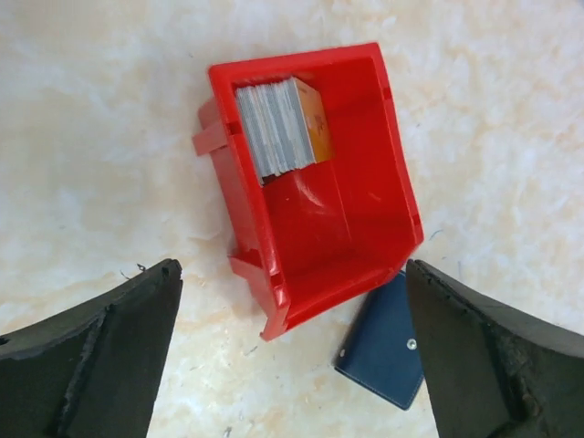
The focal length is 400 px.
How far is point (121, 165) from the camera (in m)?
0.262
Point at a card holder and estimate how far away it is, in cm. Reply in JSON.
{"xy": [378, 356], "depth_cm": 33.5}
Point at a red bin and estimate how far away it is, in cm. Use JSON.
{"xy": [327, 225], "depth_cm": 33.4}
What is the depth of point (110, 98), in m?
0.258
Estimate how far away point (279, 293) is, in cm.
23.0
